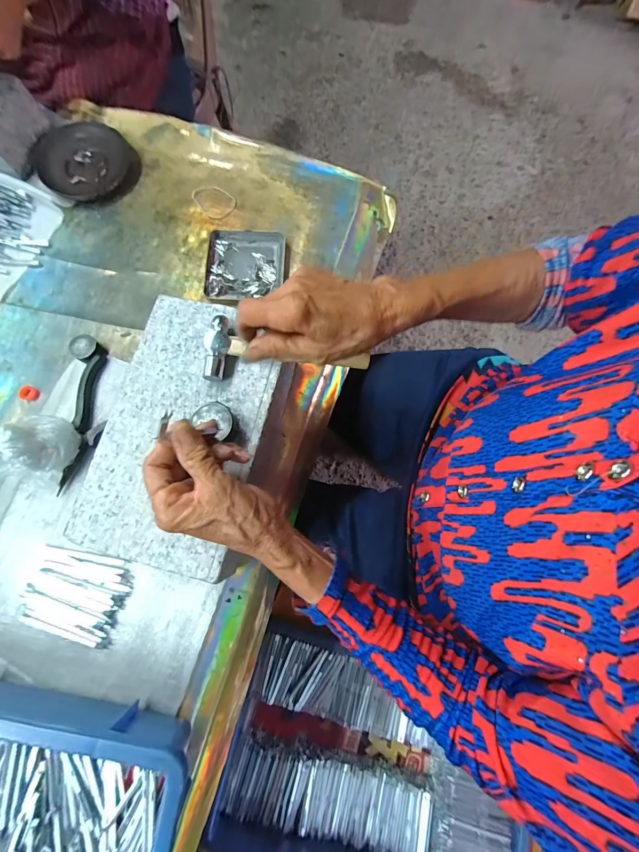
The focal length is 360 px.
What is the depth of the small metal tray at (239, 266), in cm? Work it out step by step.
Edges: (205, 266), (285, 266)
True size ≈ 10.0 cm
Size in pixels = 285 - 205 = 80 px
Depth = focal length · true size / size in pixels = 360 · 10.0 / 80 = 45.0 cm
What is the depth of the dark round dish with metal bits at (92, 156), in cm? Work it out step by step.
Edges: (29, 163), (141, 163)
True size ≈ 15.5 cm
Size in pixels = 141 - 29 = 112 px
Depth = focal length · true size / size in pixels = 360 · 15.5 / 112 = 49.8 cm
